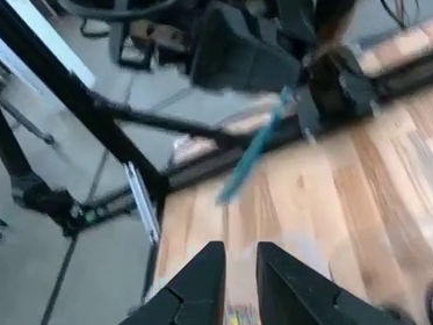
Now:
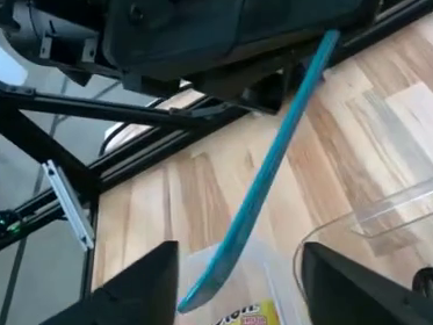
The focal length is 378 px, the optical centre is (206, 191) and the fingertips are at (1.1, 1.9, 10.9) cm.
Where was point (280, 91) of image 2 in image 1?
[334, 121]
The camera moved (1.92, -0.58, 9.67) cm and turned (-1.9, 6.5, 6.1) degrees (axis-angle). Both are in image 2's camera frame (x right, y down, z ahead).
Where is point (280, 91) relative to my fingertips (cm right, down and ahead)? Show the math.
In image 1: (334, 121)
Lens distortion: small
Corrected for the turn = (334, 121) rotated by (1.9, -6.5, -6.1) degrees = (280, 100)
Shift in y = 100 - 91 = 9 px, too small to triangulate
Depth by eye ~ 21.6 cm
Right of the camera = (x - centre x) * depth / focal length = (280 - 206) * 21.6 / 378 = 4.2 cm
Down from the camera = (y - centre y) * depth / focal length = (91 - 191) * 21.6 / 378 = -5.7 cm
From the fingertips = (right, down, depth) - fingertips = (4.2, -5.7, 21.6) - (1.1, 1.9, 10.9) = (3.1, -7.6, 10.7) cm
Would closing now pinch that exact spot? no
